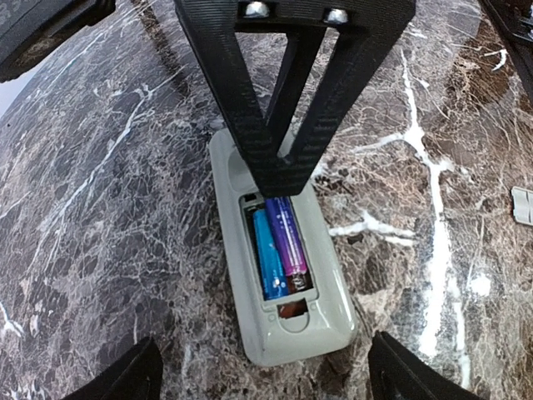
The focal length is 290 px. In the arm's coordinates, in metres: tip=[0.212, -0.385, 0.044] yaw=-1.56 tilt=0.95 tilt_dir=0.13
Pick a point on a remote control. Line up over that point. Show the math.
Remote control: pixel (287, 333)
Spot straight below the gripper: (271, 352)
Offset right in the image ≈ 0.007 m
Offset up in the image ≈ 0.007 m
Image right, in the arm's axes = (cos(yaw), sin(yaw)) = (cos(-1.56), sin(-1.56)) = (0.011, -1.000)
Image up, in the arm's axes = (-sin(yaw), cos(yaw)) = (1.000, 0.011)
Move = offset right × image right + offset up × image up = 0.007 × (0.011, -1.000) + 0.007 × (1.000, 0.011) = (0.007, -0.007) m
Goal = tip + move = (0.212, -0.385) + (0.007, -0.007) = (0.219, -0.392) m
Length of the move = √(0.007² + (-0.007)²) = 0.010 m
Lined up before moving (within 0.02 m)? 0.010 < 0.02, so yes
